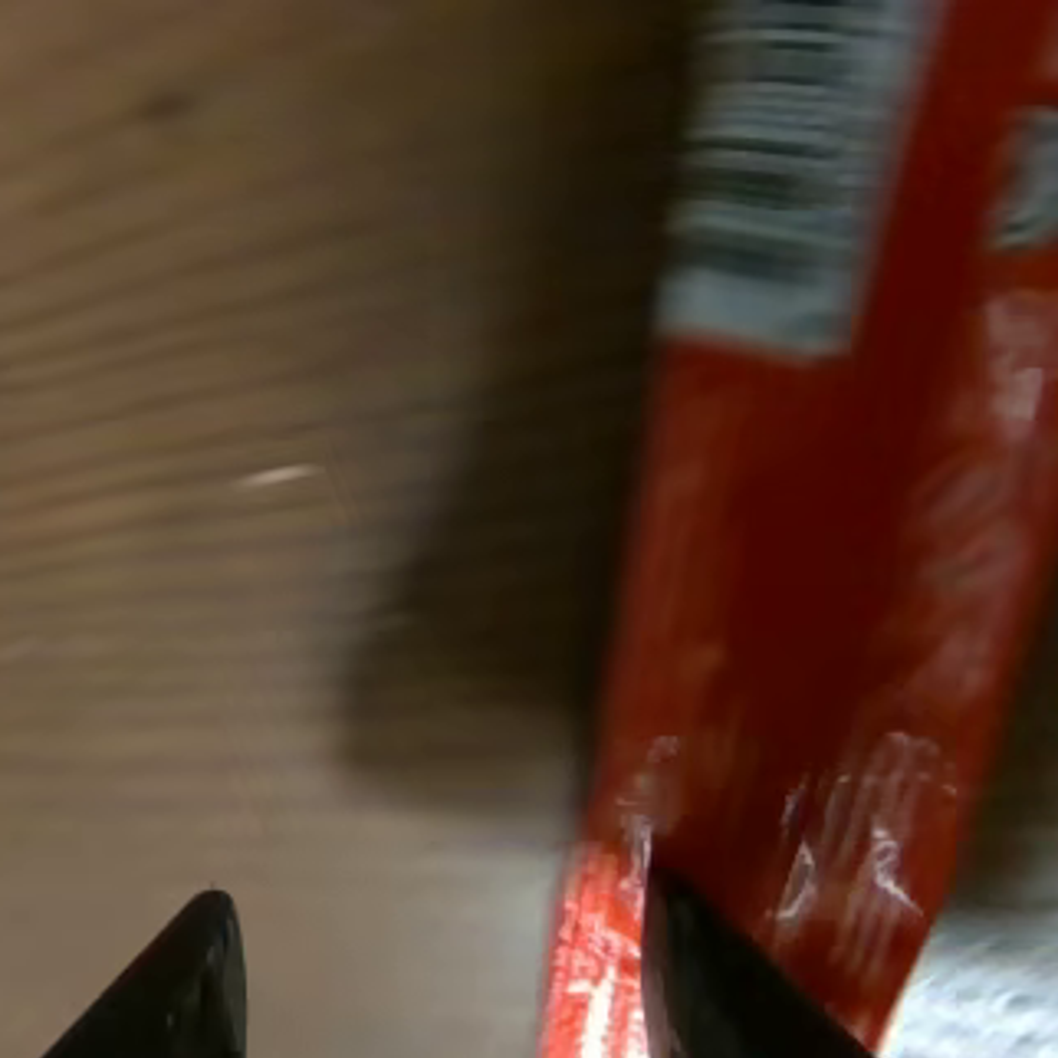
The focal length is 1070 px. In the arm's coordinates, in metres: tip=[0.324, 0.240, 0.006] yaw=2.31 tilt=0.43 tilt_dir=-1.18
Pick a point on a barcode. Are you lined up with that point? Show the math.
Barcode: pixel (806, 60)
Spot straight below the gripper: (483, 886)
Gap right in the image ≈ 0.026 m
Gap up in the image ≈ 0.074 m
Image right, in the arm's axes = (cos(yaw), sin(yaw)) = (cos(2.31), sin(2.31)) = (-0.674, 0.739)
Image up, in the arm's axes = (-sin(yaw), cos(yaw)) = (-0.739, -0.674)
Move = gap right · image right + gap up · image up = 0.026 · (-0.674, 0.739) + 0.074 · (-0.739, -0.674) = (-0.072, -0.031) m
Goal = tip + move = (0.324, 0.240) + (-0.072, -0.031) = (0.252, 0.209) m
Distance to move = √((-0.072)² + (-0.031)²) = 0.078 m
Lined up (within 0.02 m)? 0.078 ≥ 0.02, so no
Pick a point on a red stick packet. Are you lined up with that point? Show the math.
Red stick packet: pixel (951, 149)
Spot straight below the gripper: (483, 886)
Gap right in the image ≈ 0.035 m
Gap up in the image ≈ 0.068 m
Image right, in the arm's axes = (cos(yaw), sin(yaw)) = (cos(2.31), sin(2.31)) = (-0.674, 0.739)
Image up, in the arm's axes = (-sin(yaw), cos(yaw)) = (-0.739, -0.674)
Move = gap right · image right + gap up · image up = 0.035 · (-0.674, 0.739) + 0.068 · (-0.739, -0.674) = (-0.074, -0.020) m
Goal = tip + move = (0.324, 0.240) + (-0.074, -0.020) = (0.250, 0.220) m
Distance to move = √((-0.074)² + (-0.020)²) = 0.077 m
Lined up (within 0.02 m)? 0.077 ≥ 0.02, so no
